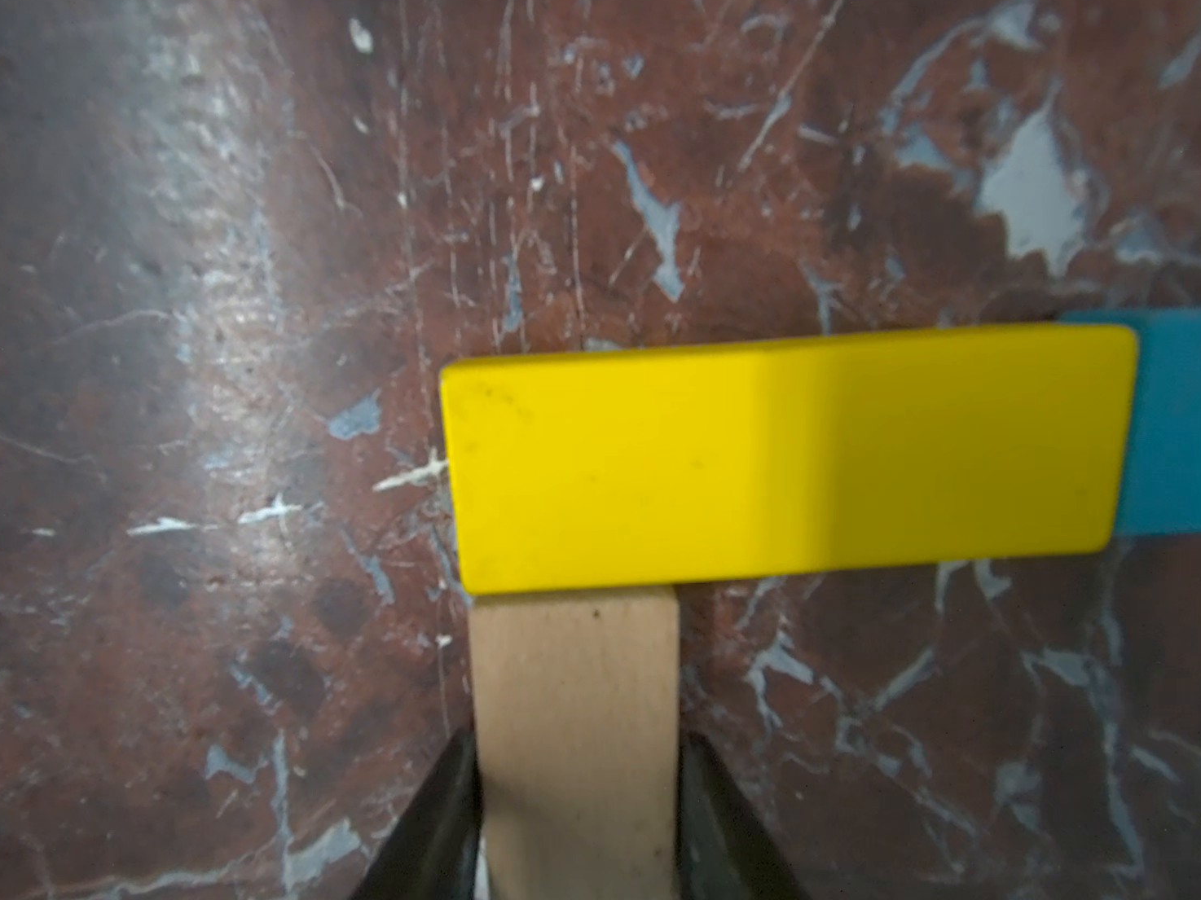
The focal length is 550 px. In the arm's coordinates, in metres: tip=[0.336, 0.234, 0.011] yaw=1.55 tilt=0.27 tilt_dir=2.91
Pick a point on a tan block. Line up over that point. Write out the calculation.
Tan block: pixel (577, 667)
Where the gripper would land: (578, 752)
Gap right in the image ~ -0.001 m
Gap up in the image ~ 0.022 m
Image right, in the arm's axes = (cos(yaw), sin(yaw)) = (cos(1.55), sin(1.55)) = (0.021, 1.000)
Image up, in the arm's axes = (-sin(yaw), cos(yaw)) = (-1.000, 0.021)
Move = gap right * image right + gap up * image up = -0.001 * (0.021, 1.000) + 0.022 * (-1.000, 0.021) = (-0.022, -0.001) m
New position = tip + move = (0.336, 0.234) + (-0.022, -0.001) = (0.314, 0.233) m
Distance to move = sqrt((-0.022)**2 + (-0.001)**2) = 0.022 m
Lined up before the move (within 0.02 m)? 0.022 >= 0.02, so no
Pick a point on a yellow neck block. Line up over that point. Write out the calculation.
Yellow neck block: pixel (784, 458)
Where the gripper would land: (578, 752)
Gap right in the image ~ 0.026 m
Gap up in the image ~ 0.052 m
Image right, in the arm's axes = (cos(yaw), sin(yaw)) = (cos(1.55), sin(1.55)) = (0.021, 1.000)
Image up, in the arm's axes = (-sin(yaw), cos(yaw)) = (-1.000, 0.021)
Move = gap right * image right + gap up * image up = 0.026 * (0.021, 1.000) + 0.052 * (-1.000, 0.021) = (-0.051, 0.027) m
New position = tip + move = (0.336, 0.234) + (-0.051, 0.027) = (0.285, 0.261) m
Distance to move = sqrt((-0.051)**2 + 0.027**2) = 0.058 m
Lined up before the move (within 0.02 m)? 0.058 >= 0.02, so no
